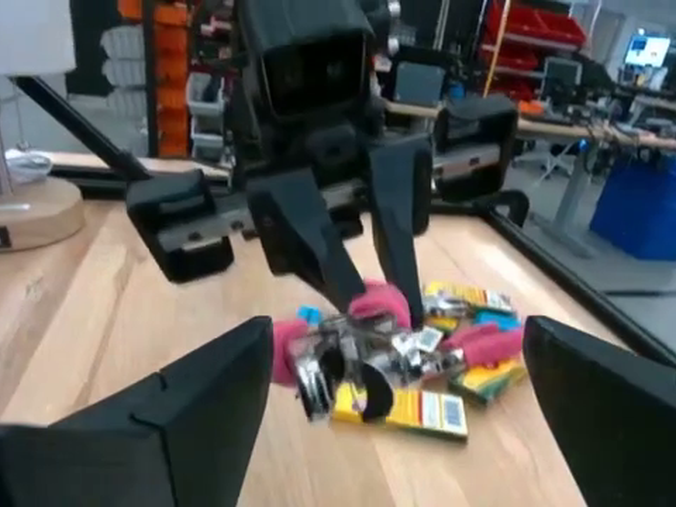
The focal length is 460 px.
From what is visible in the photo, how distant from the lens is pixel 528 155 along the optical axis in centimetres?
456.8

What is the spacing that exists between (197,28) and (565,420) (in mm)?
2442

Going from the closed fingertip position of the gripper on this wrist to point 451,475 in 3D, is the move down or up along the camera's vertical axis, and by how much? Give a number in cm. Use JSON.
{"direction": "down", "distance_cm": 12.6}

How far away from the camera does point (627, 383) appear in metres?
0.069

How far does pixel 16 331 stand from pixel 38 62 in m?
0.236

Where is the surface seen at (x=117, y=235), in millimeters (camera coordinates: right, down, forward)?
(-246, -20, 515)

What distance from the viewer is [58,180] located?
21.29 inches

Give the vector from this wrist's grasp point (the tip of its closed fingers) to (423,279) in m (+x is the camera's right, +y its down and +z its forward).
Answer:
(0.084, 0.011, 0.412)

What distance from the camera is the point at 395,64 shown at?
2145mm

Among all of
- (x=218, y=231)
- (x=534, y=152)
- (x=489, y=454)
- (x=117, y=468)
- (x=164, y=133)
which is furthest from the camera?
(x=534, y=152)

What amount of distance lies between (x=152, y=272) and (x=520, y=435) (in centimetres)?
36.4

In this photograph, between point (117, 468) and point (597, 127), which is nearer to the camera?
point (117, 468)

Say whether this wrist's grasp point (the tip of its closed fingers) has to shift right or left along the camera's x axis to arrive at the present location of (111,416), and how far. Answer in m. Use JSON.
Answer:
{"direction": "left", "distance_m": 0.044}

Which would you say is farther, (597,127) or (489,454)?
(597,127)

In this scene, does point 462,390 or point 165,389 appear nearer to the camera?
point 165,389

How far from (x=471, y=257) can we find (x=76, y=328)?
0.449 meters

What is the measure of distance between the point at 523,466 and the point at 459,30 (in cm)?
521.7

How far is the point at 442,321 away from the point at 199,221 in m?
0.285

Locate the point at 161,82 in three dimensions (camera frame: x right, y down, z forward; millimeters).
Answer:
(-900, -874, 2350)

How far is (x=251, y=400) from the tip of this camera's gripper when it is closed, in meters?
0.038

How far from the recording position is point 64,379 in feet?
1.060

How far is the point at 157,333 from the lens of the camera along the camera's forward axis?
380 mm

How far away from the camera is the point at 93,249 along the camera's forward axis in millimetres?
484

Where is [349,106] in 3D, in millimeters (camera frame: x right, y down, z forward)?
(6, -69, 212)

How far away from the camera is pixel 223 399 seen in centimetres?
7.6

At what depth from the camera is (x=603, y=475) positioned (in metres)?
0.076

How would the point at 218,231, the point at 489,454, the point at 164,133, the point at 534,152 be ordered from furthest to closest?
the point at 534,152
the point at 164,133
the point at 489,454
the point at 218,231
